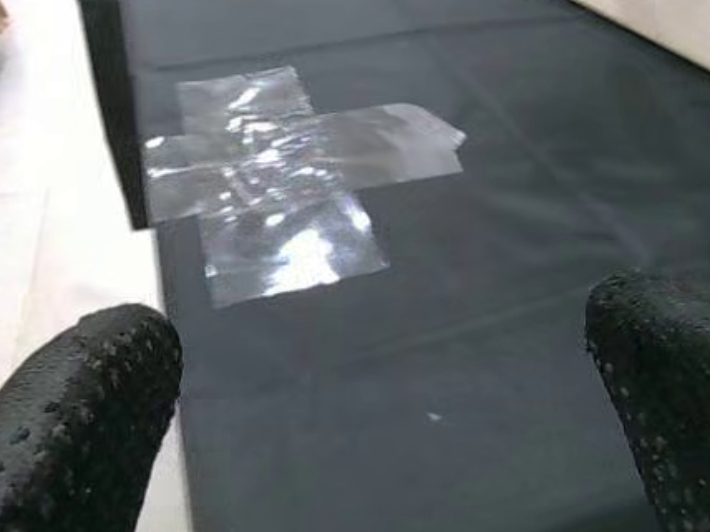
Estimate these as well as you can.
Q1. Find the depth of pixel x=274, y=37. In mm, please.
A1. Approx. 371 millimeters

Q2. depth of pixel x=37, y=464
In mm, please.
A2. Approx. 62 millimeters

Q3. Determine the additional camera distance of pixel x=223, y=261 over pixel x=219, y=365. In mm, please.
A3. Approx. 35 millimeters

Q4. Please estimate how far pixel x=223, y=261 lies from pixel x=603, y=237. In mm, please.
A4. Approx. 134 millimeters

